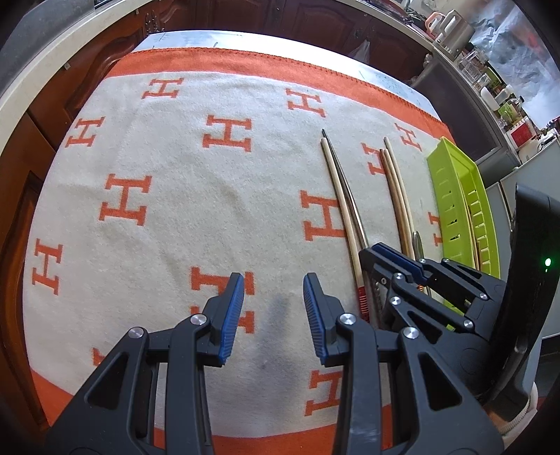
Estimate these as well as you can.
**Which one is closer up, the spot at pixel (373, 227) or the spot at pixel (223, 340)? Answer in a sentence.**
Checking the spot at pixel (373, 227) against the spot at pixel (223, 340), the one with less depth is the spot at pixel (223, 340).

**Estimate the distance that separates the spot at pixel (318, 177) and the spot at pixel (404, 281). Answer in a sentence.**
The vector from the spot at pixel (318, 177) to the spot at pixel (404, 281) has a length of 119 millimeters.

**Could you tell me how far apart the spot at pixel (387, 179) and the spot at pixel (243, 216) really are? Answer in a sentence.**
The Euclidean distance from the spot at pixel (387, 179) to the spot at pixel (243, 216) measures 168 millimeters.

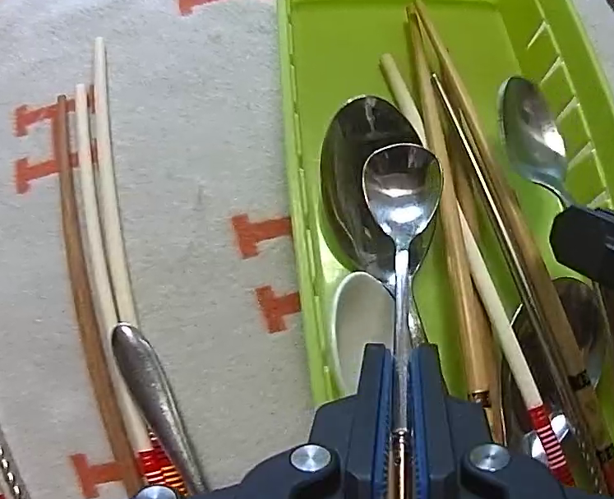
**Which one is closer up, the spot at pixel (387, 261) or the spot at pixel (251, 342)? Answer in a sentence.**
Checking the spot at pixel (387, 261) against the spot at pixel (251, 342), the one with less depth is the spot at pixel (387, 261).

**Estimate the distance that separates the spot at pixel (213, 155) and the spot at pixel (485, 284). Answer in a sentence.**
The vector from the spot at pixel (213, 155) to the spot at pixel (485, 284) has a length of 113 millimeters.

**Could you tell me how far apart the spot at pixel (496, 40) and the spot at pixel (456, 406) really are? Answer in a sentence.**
The Euclidean distance from the spot at pixel (496, 40) to the spot at pixel (456, 406) measures 183 millimeters.

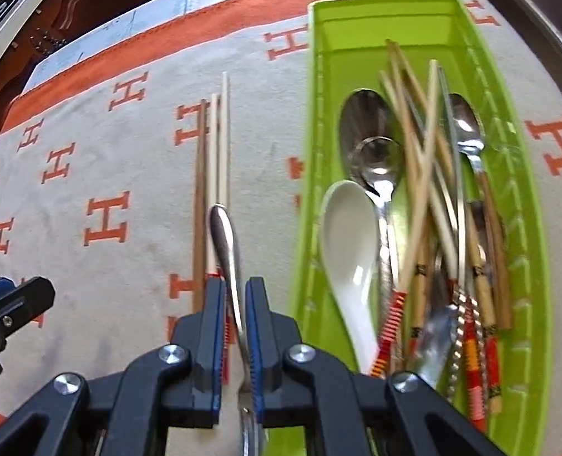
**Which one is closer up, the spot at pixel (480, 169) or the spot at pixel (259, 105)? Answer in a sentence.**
Checking the spot at pixel (480, 169) against the spot at pixel (259, 105), the one with less depth is the spot at pixel (480, 169).

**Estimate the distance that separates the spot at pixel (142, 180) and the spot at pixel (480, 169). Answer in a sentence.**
The vector from the spot at pixel (142, 180) to the spot at pixel (480, 169) has a length of 239 millimeters.

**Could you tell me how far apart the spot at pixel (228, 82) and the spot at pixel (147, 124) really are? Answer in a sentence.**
The Euclidean distance from the spot at pixel (228, 82) to the spot at pixel (147, 124) measures 82 millimeters.

